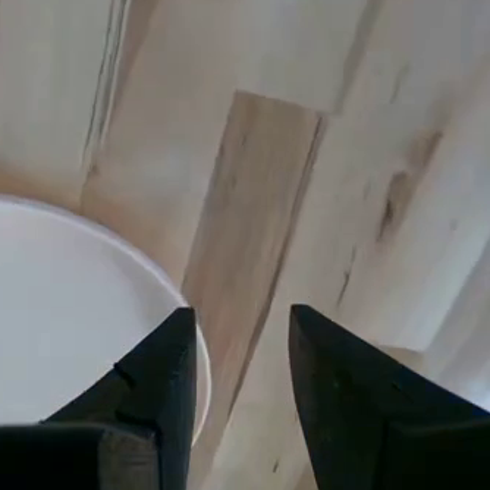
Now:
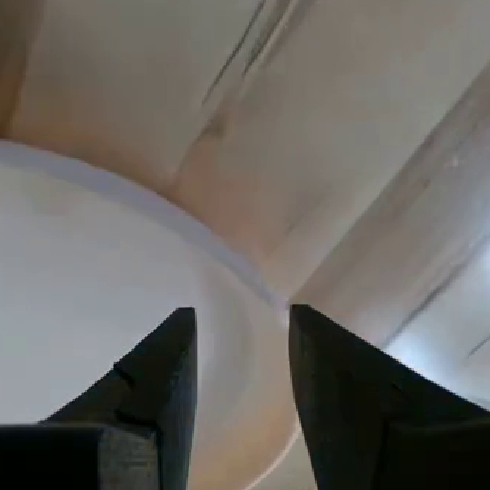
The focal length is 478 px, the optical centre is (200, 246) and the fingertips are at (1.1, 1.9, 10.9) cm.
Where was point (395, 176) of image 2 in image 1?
[212, 179]
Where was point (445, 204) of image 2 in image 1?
[253, 191]
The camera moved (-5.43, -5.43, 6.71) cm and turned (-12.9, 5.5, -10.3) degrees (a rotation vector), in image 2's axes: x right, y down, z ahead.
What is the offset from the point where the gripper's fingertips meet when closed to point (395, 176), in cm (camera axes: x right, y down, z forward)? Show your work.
In image 1: (212, 179)
Lens distortion: small
Corrected for the turn = (212, 179) rotated by (12.9, -5.5, 10.3) degrees = (188, 63)
Parallax in x = 188 - 395 = -207 px
Pixels from centre = 188 - 200 = -12 px
Depth = (focal length * move right - pixels from centre * move ahead) / parallax = (478 * (-5.43) - (-12) * 6.71) / (-207) = (-2595.54 - (-80.52)) / (-207) = -2515.02 / (-207) = 12.1 cm
Right of the camera = (x - centre x) * depth / focal length = (395 - 200) * 12.1 / 478 = 4.9 cm
Down from the camera = (y - centre y) * depth / focal length = (176 - 246) * 12.1 / 478 = -1.8 cm
From the fingertips = (right, down, depth) - fingertips = (4.9, -1.8, 12.1) - (1.1, 1.9, 10.9) = (3.8, -3.7, 1.2) cm
Between the fingers? no
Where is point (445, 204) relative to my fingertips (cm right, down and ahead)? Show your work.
In image 1: (253, 191)
Lens distortion: small
Corrected for the turn = (253, 191) rotated by (12.9, -5.5, 10.3) degrees = (228, 85)
Parallax in x = 228 - 445 = -217 px
Pixels from centre = 228 - 200 = 28 px
Depth = (focal length * move right - pixels from centre * move ahead) / parallax = (478 * (-5.43) - 28 * 6.71) / (-217) = (-2595.54 - 187.88) / (-217) = -2783.42 / (-217) = 12.8 cm
Right of the camera = (x - centre x) * depth / focal length = (445 - 200) * 12.8 / 478 = 6.6 cm
Down from the camera = (y - centre y) * depth / focal length = (204 - 246) * 12.8 / 478 = -1.1 cm
From the fingertips = (right, down, depth) - fingertips = (6.6, -1.1, 12.8) - (1.1, 1.9, 10.9) = (5.5, -3.0, 1.9) cm
Between the fingers? no
